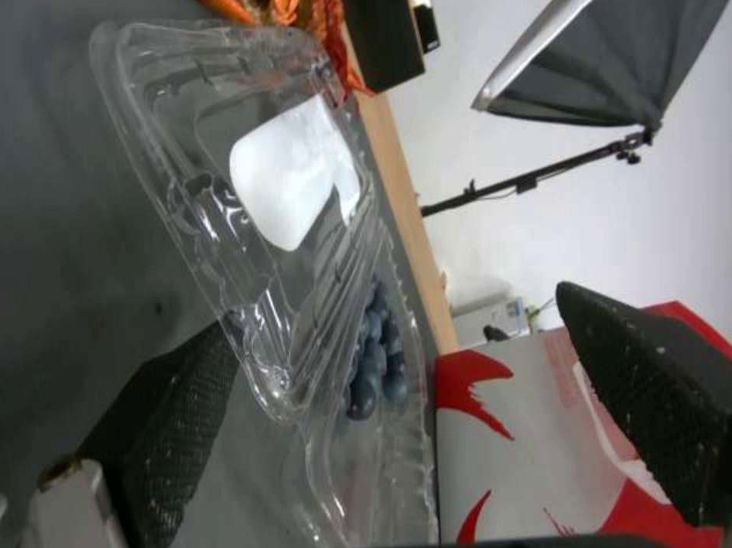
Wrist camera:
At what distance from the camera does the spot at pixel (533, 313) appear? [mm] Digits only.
3079
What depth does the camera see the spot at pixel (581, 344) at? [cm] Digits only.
10.7
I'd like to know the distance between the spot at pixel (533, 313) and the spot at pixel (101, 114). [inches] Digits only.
130.7
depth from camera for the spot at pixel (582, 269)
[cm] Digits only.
291.2
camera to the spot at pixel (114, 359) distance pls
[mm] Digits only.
100
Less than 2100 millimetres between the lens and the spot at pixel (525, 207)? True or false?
false
